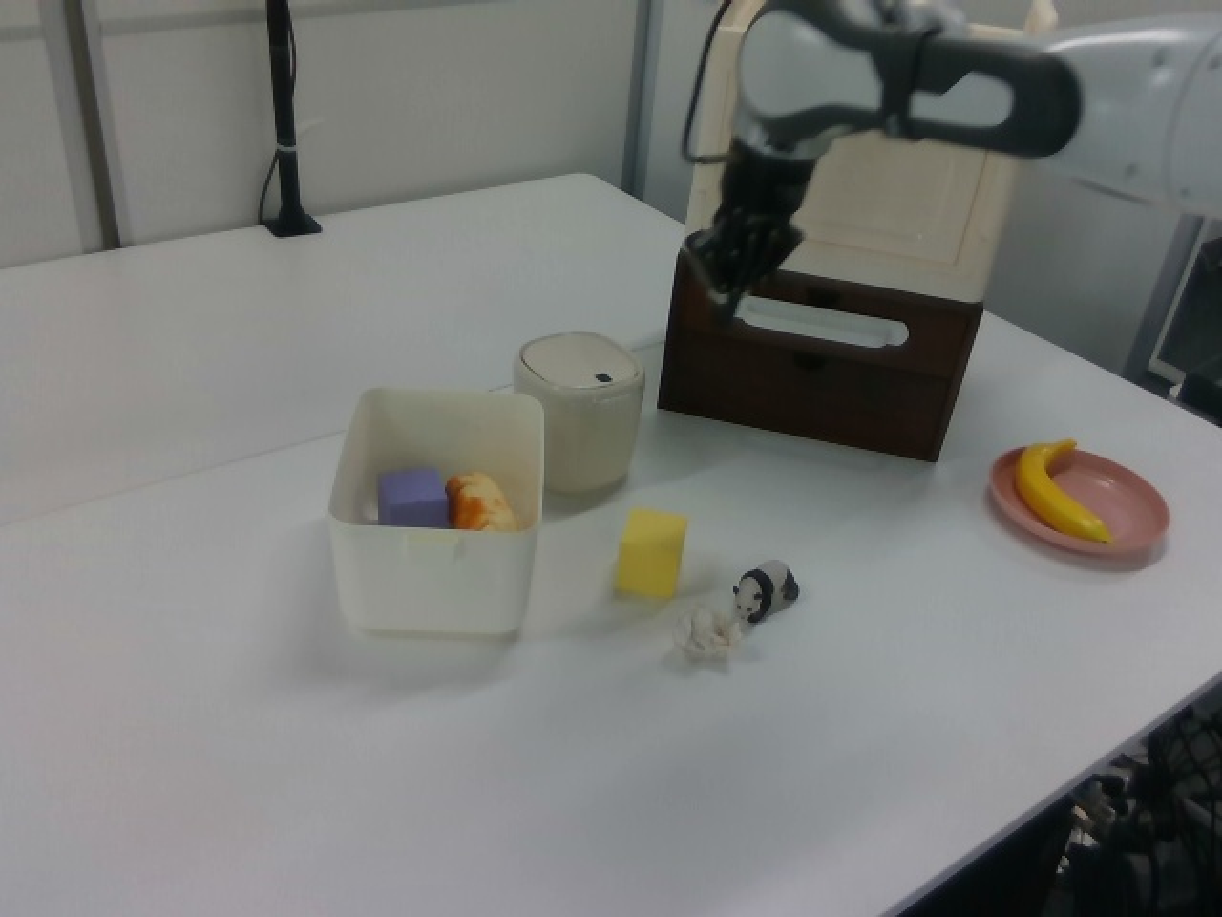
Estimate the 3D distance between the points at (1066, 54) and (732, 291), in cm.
41.8
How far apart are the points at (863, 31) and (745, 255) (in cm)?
29.0
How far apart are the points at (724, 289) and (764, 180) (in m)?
0.120
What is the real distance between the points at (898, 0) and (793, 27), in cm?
9.8
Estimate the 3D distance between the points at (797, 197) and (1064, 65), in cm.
32.9
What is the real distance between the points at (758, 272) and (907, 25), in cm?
29.6
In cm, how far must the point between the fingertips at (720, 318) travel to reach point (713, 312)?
1.8
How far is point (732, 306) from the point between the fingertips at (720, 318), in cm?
1.9
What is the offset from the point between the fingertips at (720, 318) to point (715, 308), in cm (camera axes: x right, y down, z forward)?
-0.7, -0.6, -2.0
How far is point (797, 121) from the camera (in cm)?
79.7
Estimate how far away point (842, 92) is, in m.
0.759
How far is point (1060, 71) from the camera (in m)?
0.665
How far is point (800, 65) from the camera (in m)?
0.771
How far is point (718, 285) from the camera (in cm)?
103.2
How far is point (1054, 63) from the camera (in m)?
0.668
